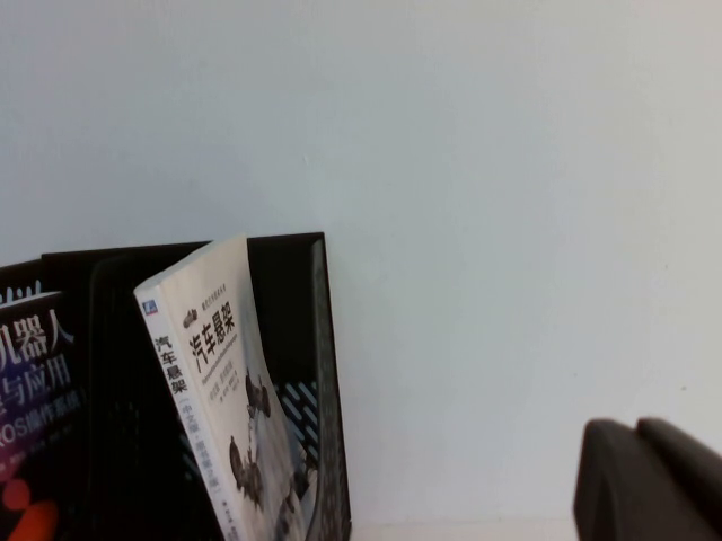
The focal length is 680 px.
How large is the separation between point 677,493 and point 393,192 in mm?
482

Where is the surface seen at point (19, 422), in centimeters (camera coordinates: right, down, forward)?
(-23.5, 9.5, 47.9)

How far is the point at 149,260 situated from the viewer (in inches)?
22.65

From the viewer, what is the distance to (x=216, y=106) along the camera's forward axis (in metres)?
0.558

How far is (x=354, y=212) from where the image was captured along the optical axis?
1.858 ft

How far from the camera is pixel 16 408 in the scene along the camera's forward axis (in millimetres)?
477

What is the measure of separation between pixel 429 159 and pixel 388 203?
48 millimetres

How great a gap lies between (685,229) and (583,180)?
0.089 meters

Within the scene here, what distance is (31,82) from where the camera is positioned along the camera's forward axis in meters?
0.566

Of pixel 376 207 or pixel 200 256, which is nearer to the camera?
pixel 200 256

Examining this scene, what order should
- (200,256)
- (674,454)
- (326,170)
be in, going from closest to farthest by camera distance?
1. (674,454)
2. (200,256)
3. (326,170)

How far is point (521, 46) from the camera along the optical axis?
528 mm

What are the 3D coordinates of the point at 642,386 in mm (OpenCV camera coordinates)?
(238, 84, 578)

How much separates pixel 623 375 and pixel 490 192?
0.192 m

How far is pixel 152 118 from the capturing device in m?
0.565

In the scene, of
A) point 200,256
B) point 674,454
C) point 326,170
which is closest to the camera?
point 674,454

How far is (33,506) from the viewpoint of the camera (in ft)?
1.565

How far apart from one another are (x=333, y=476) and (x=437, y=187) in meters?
0.245

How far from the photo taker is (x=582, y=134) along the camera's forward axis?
538mm

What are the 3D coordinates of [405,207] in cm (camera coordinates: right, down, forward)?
(3.8, -6.4, 56.2)

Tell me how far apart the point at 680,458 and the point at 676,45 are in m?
0.505

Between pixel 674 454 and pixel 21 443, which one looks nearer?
pixel 674 454
